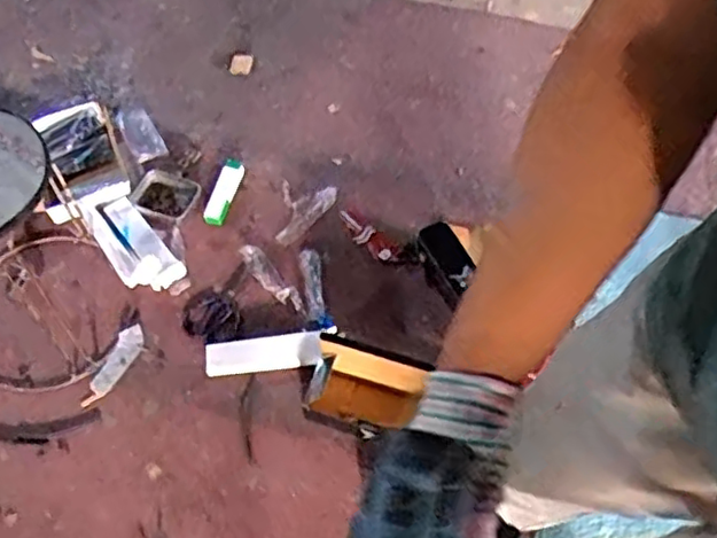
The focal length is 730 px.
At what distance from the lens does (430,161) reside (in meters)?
1.79

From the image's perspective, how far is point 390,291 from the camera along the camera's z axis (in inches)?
62.18

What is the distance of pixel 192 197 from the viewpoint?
173.6 centimetres

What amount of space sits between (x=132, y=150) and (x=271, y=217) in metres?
0.42

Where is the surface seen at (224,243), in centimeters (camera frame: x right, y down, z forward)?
(-30.8, -5.8, 166.1)

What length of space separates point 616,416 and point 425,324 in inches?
40.14

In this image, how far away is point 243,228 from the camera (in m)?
1.69

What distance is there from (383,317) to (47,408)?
2.348 ft

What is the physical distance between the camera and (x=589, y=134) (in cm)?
44.3

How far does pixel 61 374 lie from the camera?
1.47 meters

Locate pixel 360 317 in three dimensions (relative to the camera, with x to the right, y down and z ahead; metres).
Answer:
(0.004, 0.101, 1.548)

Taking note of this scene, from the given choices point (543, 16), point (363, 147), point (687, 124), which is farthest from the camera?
point (543, 16)

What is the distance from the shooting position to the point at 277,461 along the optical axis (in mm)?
1359

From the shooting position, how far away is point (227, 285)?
1595 millimetres

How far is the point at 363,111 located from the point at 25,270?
921mm

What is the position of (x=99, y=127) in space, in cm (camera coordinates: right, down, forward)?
(-66.8, -36.4, 184.7)

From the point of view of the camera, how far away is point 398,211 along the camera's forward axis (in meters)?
1.70

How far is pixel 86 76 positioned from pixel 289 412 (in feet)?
4.06

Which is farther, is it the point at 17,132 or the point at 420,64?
the point at 420,64

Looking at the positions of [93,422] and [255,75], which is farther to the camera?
[255,75]

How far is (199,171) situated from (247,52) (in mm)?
474

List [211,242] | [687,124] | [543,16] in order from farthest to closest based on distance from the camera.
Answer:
[543,16] > [211,242] > [687,124]

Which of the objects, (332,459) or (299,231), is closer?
(332,459)
